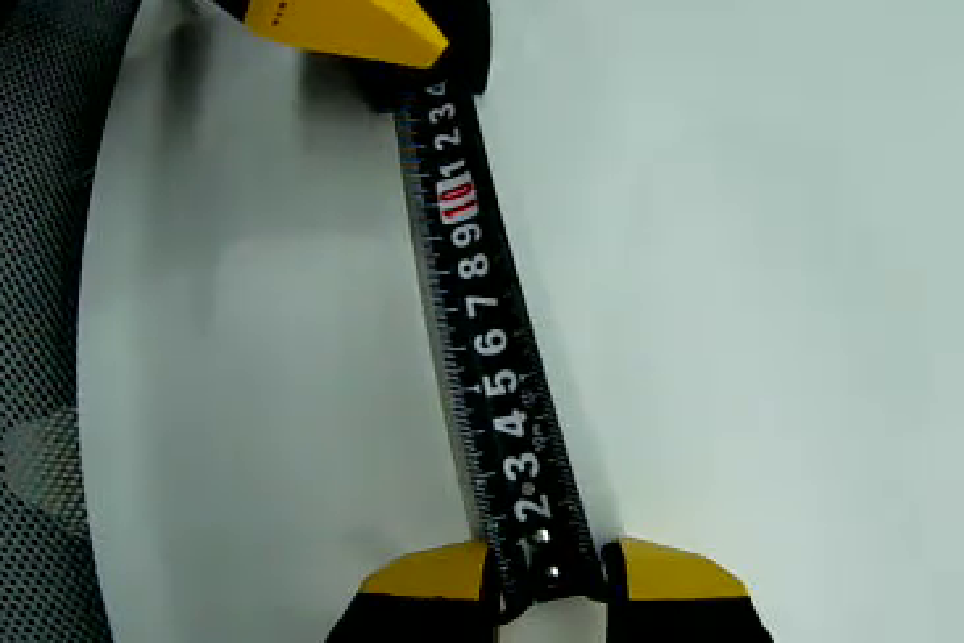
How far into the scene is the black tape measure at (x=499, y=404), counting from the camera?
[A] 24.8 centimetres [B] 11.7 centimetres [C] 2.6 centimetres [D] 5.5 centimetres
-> B
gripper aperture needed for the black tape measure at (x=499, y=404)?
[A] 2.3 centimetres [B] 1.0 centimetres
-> A
